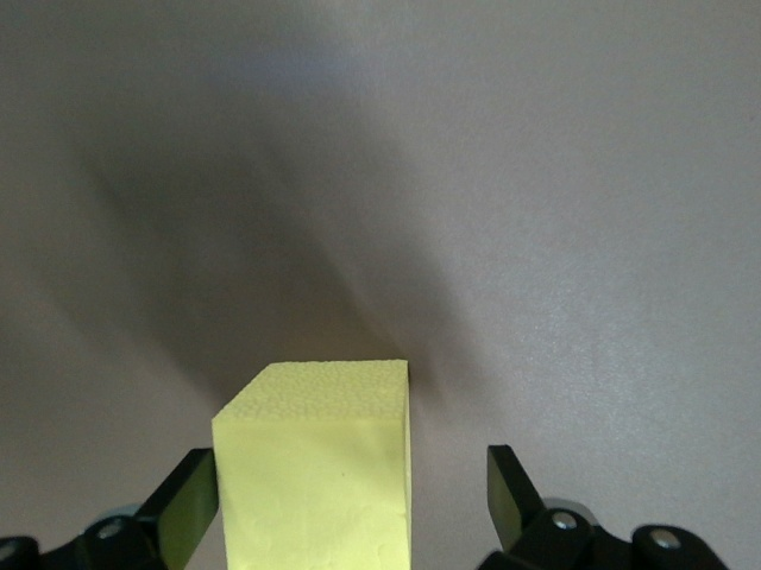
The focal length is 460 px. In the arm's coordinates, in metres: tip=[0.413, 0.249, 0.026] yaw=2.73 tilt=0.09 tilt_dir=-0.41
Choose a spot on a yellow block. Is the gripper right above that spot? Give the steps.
Yellow block: pixel (313, 438)
Going straight down, the gripper lands at: (352, 454)
Gap right in the image ~ -0.007 m
Gap up in the image ~ 0.020 m
Image right, in the arm's axes = (cos(yaw), sin(yaw)) = (cos(2.73), sin(2.73)) = (-0.916, 0.400)
Image up, in the arm's axes = (-sin(yaw), cos(yaw)) = (-0.400, -0.916)
Move = gap right * image right + gap up * image up = -0.007 * (-0.916, 0.400) + 0.020 * (-0.400, -0.916) = (-0.002, -0.021) m
Goal = tip + move = (0.413, 0.249) + (-0.002, -0.021) = (0.411, 0.228) m
Length of the move = sqrt((-0.002)**2 + (-0.021)**2) = 0.021 m
Lined up (within 0.02 m)? 0.021 >= 0.02, so no
